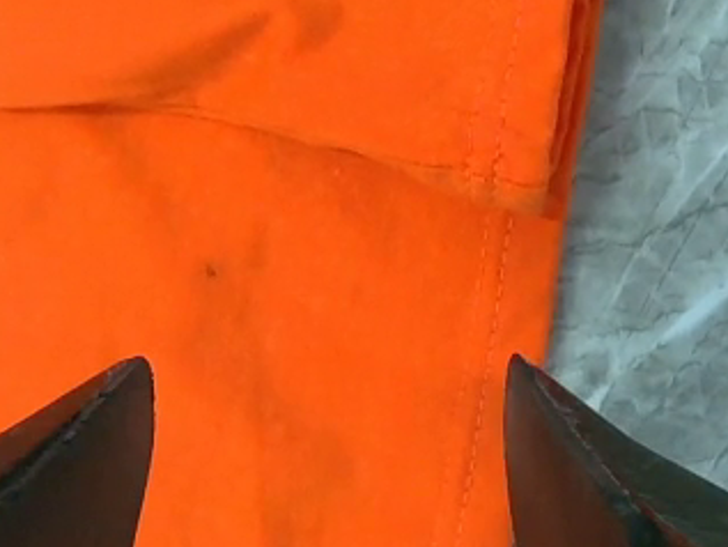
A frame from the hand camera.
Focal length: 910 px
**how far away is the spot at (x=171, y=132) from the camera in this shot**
~9.3 inches

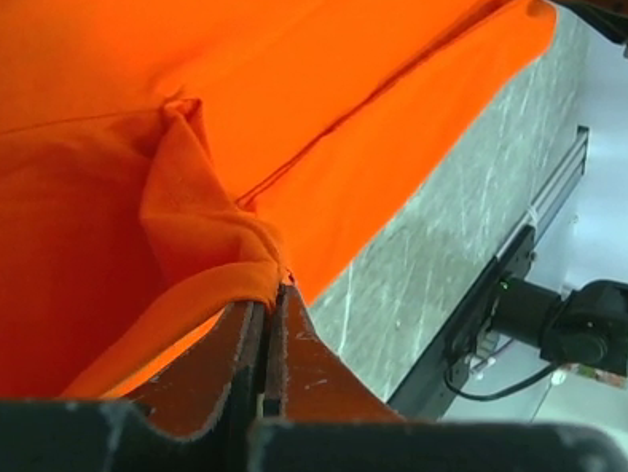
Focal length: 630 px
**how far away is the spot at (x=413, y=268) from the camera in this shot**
~19.6 inches

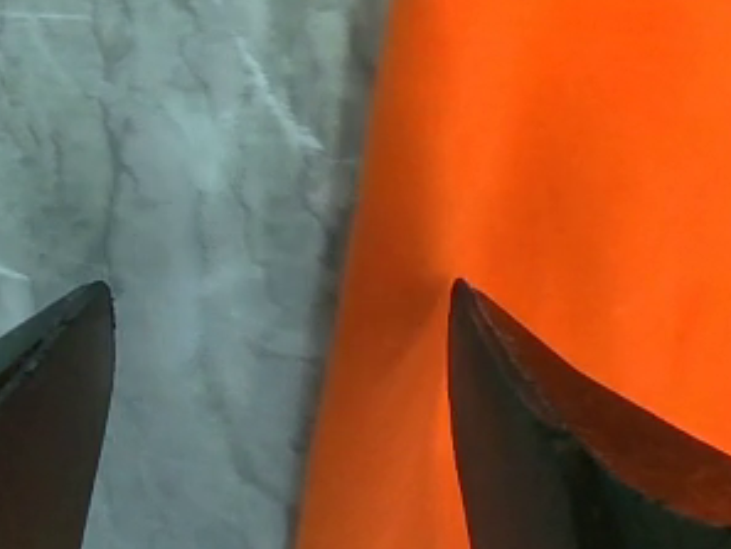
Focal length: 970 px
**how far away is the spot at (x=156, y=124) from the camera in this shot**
~5.6 inches

